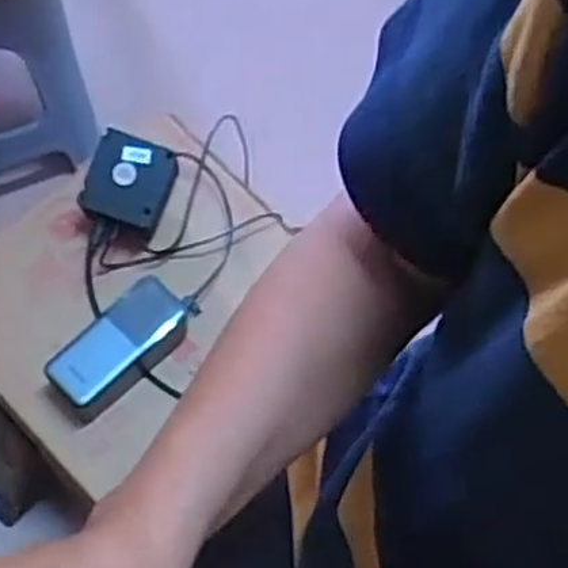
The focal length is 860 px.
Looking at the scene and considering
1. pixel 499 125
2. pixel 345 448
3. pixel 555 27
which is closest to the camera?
pixel 555 27

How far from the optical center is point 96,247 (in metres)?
0.82

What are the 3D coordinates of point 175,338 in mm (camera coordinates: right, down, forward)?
(-99, 50, 774)

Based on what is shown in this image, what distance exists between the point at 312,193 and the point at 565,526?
213.0 centimetres

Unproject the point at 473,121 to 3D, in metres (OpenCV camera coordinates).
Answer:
(0.064, -0.054, 0.325)

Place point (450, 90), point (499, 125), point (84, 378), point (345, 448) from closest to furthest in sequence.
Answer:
point (499, 125) → point (450, 90) → point (345, 448) → point (84, 378)

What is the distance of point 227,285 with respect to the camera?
832 millimetres

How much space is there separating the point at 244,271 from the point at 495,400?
53.4 cm

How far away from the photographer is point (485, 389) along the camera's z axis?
1.075 feet

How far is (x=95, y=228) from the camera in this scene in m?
0.82

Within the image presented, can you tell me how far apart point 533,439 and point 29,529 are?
75.0 cm

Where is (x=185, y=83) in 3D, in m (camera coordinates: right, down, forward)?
(-0.240, -0.457, 2.101)

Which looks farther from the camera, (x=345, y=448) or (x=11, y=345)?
(x=11, y=345)

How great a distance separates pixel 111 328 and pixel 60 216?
0.536 feet

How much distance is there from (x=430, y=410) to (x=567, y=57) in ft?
0.51

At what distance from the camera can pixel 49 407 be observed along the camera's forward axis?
74.6 cm

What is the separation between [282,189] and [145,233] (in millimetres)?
1585

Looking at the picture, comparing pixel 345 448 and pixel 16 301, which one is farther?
pixel 16 301

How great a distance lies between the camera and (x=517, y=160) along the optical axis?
12.02 inches

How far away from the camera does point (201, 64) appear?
2113mm

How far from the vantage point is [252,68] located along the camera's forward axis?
7.234ft

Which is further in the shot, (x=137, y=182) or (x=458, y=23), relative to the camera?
(x=137, y=182)

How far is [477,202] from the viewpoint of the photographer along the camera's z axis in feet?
1.10
